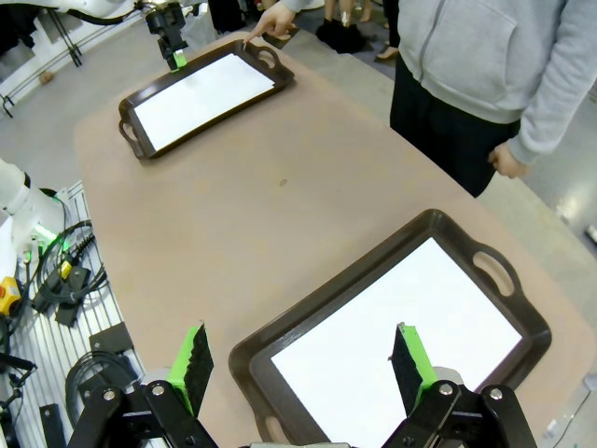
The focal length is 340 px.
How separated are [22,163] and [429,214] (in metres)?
3.036

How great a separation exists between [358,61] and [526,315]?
2271 millimetres

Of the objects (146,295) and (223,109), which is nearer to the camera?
(146,295)

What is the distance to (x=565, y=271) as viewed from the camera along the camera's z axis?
1274mm

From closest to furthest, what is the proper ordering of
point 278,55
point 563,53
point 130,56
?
point 563,53 → point 278,55 → point 130,56

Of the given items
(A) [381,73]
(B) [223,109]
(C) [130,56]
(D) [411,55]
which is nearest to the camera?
(D) [411,55]

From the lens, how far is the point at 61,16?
2.379 metres

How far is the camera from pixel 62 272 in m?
0.675

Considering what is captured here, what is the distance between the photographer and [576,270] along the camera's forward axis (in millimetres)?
1264

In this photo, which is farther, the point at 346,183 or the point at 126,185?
the point at 126,185

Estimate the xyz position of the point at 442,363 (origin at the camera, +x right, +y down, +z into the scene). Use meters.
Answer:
(0.192, 0.177, 0.401)

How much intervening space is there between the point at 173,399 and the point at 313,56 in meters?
2.587

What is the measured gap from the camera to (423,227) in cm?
49.6

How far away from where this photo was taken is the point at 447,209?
0.521 metres

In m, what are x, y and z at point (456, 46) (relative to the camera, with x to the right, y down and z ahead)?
(0.287, -0.338, 0.504)

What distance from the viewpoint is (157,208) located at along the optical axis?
0.592 m

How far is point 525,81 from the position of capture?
46.7cm

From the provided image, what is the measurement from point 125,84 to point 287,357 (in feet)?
9.025

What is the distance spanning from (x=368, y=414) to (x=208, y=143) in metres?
0.570

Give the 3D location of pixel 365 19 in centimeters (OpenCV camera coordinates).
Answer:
(56.0, -181.2, 244.6)

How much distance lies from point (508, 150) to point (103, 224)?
0.826 m

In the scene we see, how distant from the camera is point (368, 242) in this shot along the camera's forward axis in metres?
0.511

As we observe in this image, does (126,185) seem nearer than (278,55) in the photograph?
Yes
